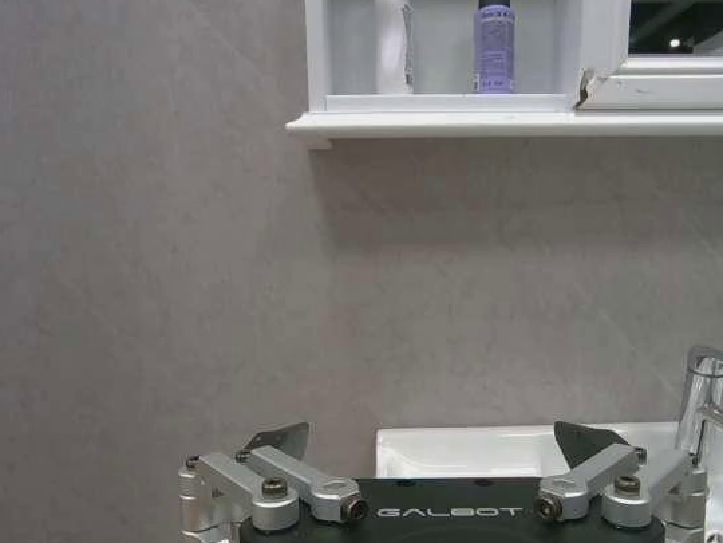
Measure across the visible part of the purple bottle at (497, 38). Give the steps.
Actual size ~ 4.0 cm
Opposite edges: (475, 38), (513, 38)
Apparent size = 513 - 475 = 38 px
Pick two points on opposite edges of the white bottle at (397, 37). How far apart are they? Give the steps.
Actual size ~ 3.6 cm
Opposite edges: (378, 38), (411, 37)
Apparent size = sqrt((411 - 378)**2 + (38 - 37)**2) = 33 px
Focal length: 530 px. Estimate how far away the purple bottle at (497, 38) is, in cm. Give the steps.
Depth = focal length * actual size / apparent size = 530 * 4.0 / 38 = 55.8 cm
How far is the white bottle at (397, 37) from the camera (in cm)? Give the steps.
Depth = focal length * actual size / apparent size = 530 * 3.6 / 33 = 57.8 cm
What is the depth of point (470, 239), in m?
0.673
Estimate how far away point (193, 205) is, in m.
0.666
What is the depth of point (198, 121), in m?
0.647
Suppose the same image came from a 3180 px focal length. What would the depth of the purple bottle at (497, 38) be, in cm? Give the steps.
Depth = focal length * actual size / apparent size = 3180 * 4.0 / 38 = 334.7 cm
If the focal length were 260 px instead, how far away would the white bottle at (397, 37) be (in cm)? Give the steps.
Depth = focal length * actual size / apparent size = 260 * 3.6 / 33 = 28.4 cm
